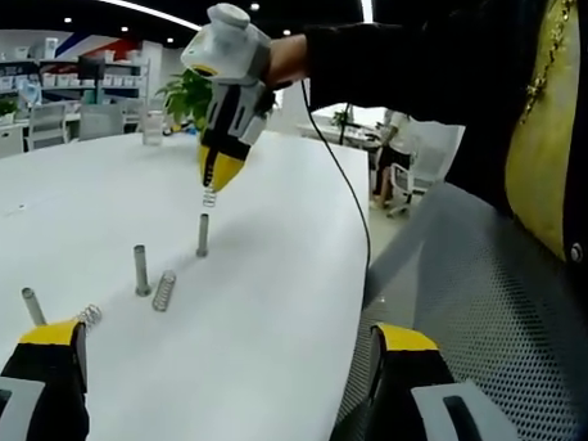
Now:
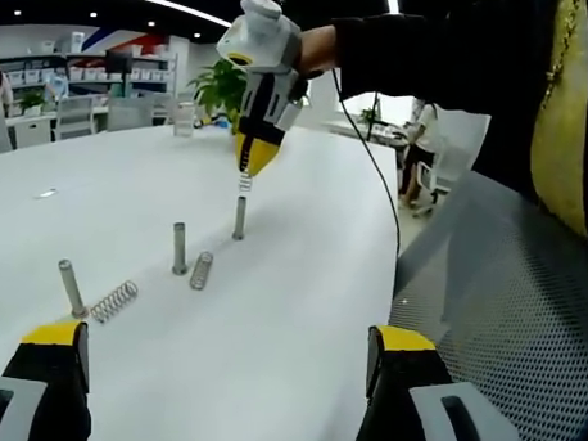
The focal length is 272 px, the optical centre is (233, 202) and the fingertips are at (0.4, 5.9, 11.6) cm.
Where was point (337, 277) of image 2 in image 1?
[303, 293]
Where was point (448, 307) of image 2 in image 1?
[417, 322]
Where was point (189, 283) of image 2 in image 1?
[152, 304]
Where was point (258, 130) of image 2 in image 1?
[222, 144]
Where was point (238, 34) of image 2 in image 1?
[202, 44]
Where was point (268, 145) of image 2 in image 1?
[233, 160]
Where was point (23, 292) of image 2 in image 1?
out of view
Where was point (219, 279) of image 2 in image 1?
[183, 299]
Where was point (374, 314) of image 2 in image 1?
[341, 330]
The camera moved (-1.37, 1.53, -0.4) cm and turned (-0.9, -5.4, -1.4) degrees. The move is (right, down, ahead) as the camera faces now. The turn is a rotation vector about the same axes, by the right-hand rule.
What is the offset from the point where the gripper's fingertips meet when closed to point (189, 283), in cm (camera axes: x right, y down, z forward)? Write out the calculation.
In image 1: (152, 304)
Lens distortion: too large to triangulate
Depth by eye ~ 27.2 cm
Right of the camera ~ -4.6 cm
Down from the camera ~ 8.5 cm
From the fingertips = (right, down, depth) - fingertips = (-4.6, 8.5, 27.2) - (0.4, 5.9, 11.6) = (-5.0, 2.6, 15.6) cm
Between the fingers? no
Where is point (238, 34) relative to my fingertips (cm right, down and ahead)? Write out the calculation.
In image 1: (202, 44)
Lens distortion: too large to triangulate
Depth by eye ~ 24.0 cm
Right of the camera ~ 0.5 cm
Down from the camera ~ -17.2 cm
From the fingertips = (right, down, depth) - fingertips = (0.5, -17.2, 24.0) - (0.4, 5.9, 11.6) = (0.1, -23.1, 12.4) cm
Between the fingers? no
